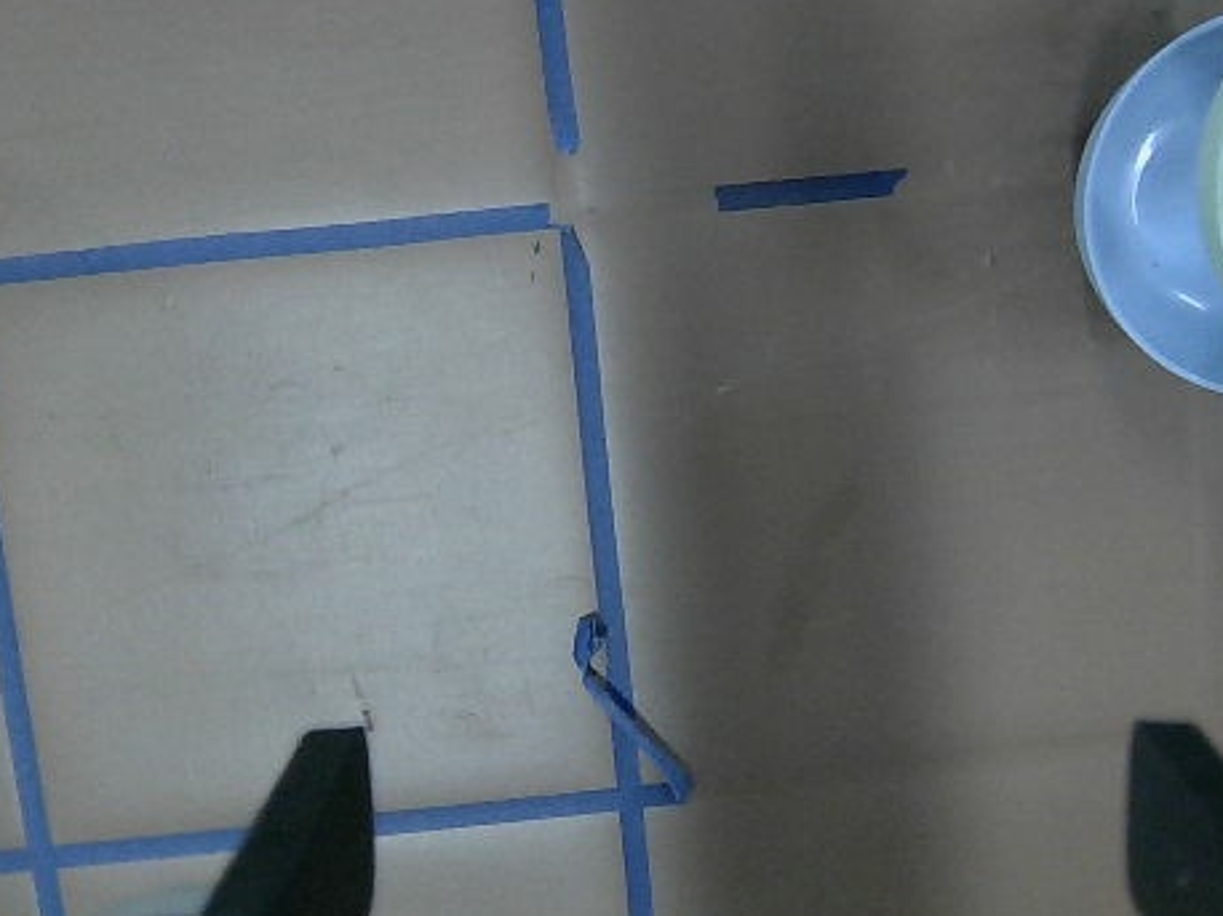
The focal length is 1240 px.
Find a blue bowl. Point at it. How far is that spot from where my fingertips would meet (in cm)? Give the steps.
Where the fingertips would meet: at (757, 736), depth: about 16.0 cm
Blue bowl: at (1162, 289), depth: about 46.5 cm
Ahead = object depth - fingertip depth = 46.5 - 16.0 = 30.5 cm
Right of the fingertips: about 17.5 cm
Down from the fingertips: about -5.7 cm
Distance = sqrt(ahead^2 + right^2 + down^2) = sqrt(30.5^2 + 17.5^2 + (-5.7)^2) = 35.6 cm
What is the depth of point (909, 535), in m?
0.49
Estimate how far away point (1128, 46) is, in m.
0.47
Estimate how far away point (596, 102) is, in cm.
46.5
